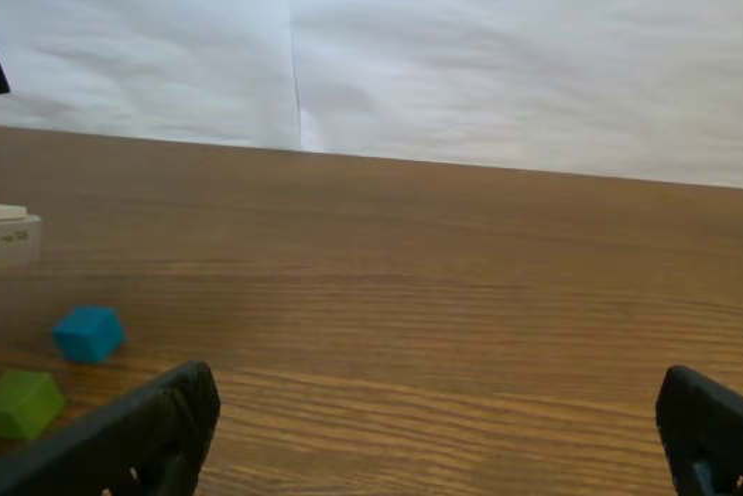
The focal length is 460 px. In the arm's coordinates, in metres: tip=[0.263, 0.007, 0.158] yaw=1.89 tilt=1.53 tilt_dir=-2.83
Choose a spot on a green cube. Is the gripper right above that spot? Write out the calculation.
Green cube: pixel (24, 402)
Where the gripper would land: below the image
Error right in the image ≈ -0.222 m
Error up in the image ≈ 0.102 m
Image right, in the arm's axes = (cos(yaw), sin(yaw)) = (cos(1.89), sin(1.89)) = (-0.314, 0.949)
Image up, in the arm's axes = (-sin(yaw), cos(yaw)) = (-0.949, -0.314)
Move = error right × image right + error up × image up = -0.222 × (-0.314, 0.949) + 0.102 × (-0.949, -0.314) = (-0.027, -0.243) m
Goal = tip + move = (0.263, 0.007) + (-0.027, -0.243) = (0.236, -0.236) m
Distance to move = √((-0.027)² + (-0.243)²) = 0.244 m
Lined up (within 0.02 m)? 0.244 ≥ 0.02, so no
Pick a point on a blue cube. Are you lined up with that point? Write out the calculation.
Blue cube: pixel (89, 334)
Where the gripper would land: below the image
Error right in the image ≈ -0.225 m
Error up in the image ≈ 0.160 m
Image right, in the arm's axes = (cos(yaw), sin(yaw)) = (cos(1.89), sin(1.89)) = (-0.314, 0.949)
Image up, in the arm's axes = (-sin(yaw), cos(yaw)) = (-0.949, -0.314)
Move = error right × image right + error up × image up = -0.225 × (-0.314, 0.949) + 0.160 × (-0.949, -0.314) = (-0.081, -0.264) m
Goal = tip + move = (0.263, 0.007) + (-0.081, -0.264) = (0.182, -0.257) m
Distance to move = √((-0.081)² + (-0.264)²) = 0.276 m
Lined up (within 0.02 m)? 0.276 ≥ 0.02, so no
